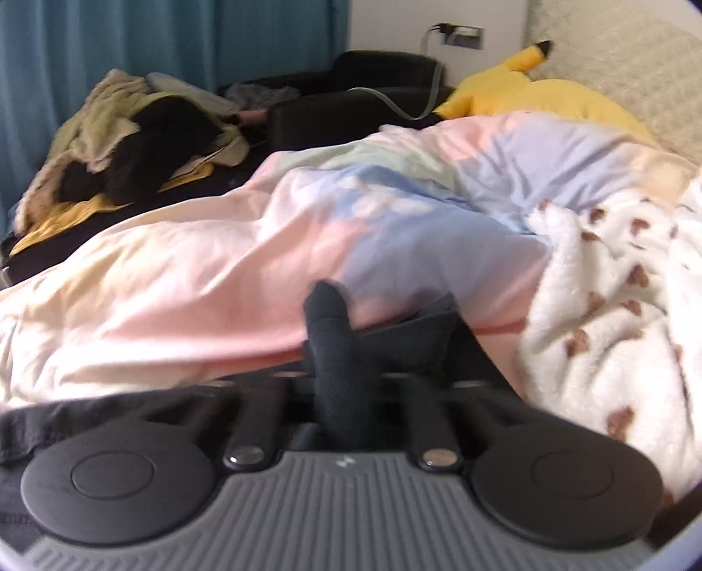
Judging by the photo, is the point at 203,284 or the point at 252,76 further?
the point at 252,76

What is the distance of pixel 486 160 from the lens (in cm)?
37.3

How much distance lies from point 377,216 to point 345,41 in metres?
1.58

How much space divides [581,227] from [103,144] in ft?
3.36

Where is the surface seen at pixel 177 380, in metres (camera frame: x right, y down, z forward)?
(-0.104, 0.060, 0.178)

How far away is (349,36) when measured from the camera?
1.28 metres

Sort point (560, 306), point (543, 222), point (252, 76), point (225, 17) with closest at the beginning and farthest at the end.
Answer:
point (560, 306) → point (543, 222) → point (225, 17) → point (252, 76)

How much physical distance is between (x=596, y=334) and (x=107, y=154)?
40.06 inches

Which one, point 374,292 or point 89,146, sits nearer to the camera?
point 374,292

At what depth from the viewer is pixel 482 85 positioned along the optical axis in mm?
498

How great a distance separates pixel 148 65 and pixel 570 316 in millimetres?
1401

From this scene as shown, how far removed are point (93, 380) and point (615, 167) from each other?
52.2 cm

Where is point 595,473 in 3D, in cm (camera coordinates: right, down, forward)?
(5.2, 4.0, 4.5)

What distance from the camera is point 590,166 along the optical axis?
0.27 m

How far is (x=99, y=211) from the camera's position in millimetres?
676

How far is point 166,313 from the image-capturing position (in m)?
0.19

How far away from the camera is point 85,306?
0.20m

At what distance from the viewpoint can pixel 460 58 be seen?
36.13 inches

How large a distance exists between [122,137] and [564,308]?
975 millimetres

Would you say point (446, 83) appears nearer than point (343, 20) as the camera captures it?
Yes

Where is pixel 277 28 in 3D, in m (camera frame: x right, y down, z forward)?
(-0.294, -1.100, 1.078)

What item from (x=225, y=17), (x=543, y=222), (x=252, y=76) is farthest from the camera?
(x=252, y=76)

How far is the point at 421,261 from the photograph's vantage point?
0.20m
